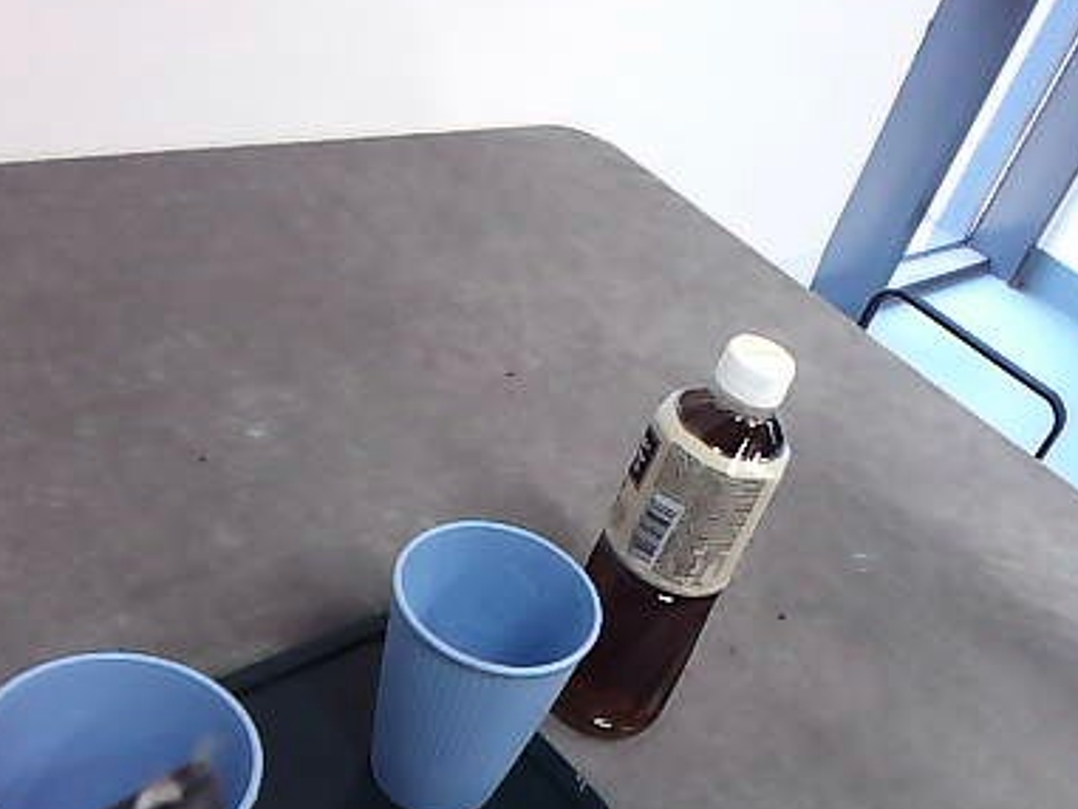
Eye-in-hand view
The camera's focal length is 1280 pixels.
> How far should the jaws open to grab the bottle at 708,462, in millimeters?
59 millimeters
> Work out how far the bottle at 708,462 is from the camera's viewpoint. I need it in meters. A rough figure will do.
0.53 meters
